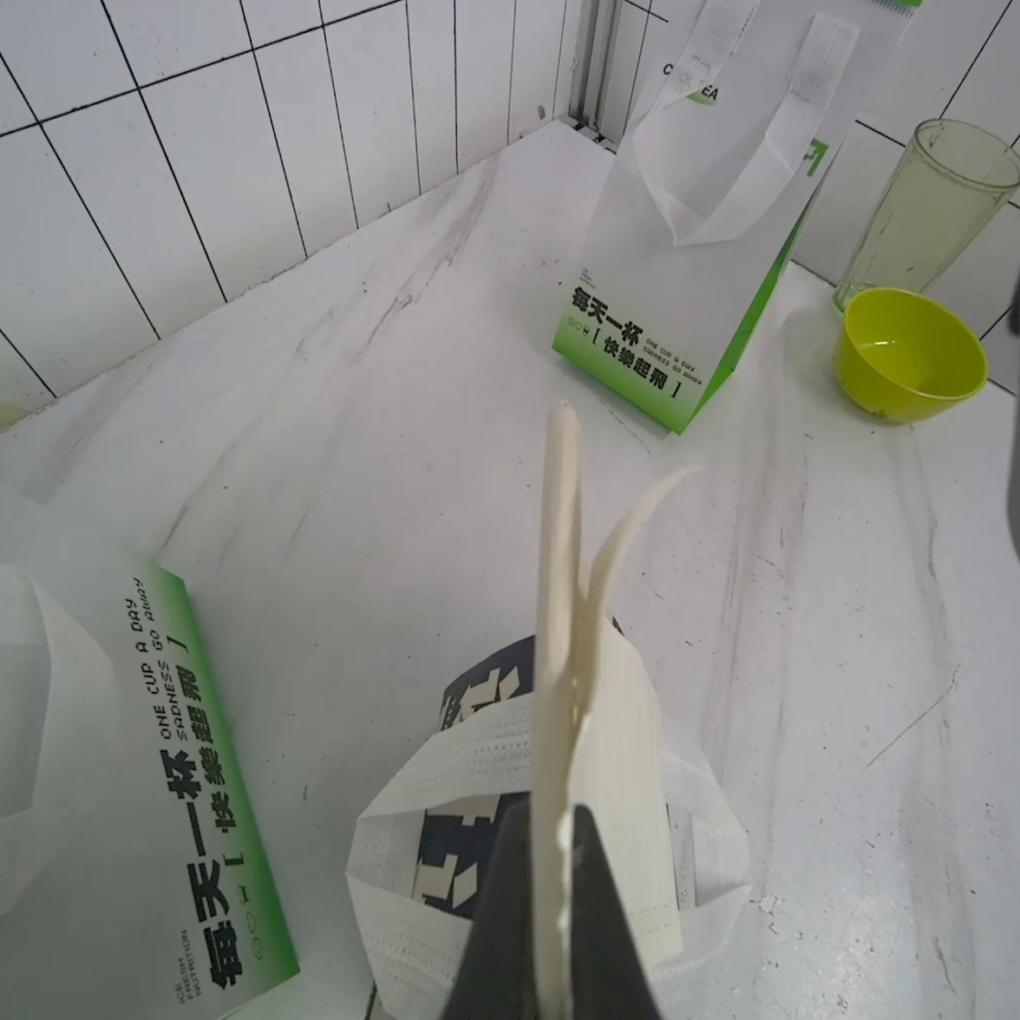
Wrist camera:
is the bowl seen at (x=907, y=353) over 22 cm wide No
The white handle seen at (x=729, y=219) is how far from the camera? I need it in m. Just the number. 0.340
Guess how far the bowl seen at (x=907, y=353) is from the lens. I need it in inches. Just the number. 19.4
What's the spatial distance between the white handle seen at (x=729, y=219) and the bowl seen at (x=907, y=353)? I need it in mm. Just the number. 252
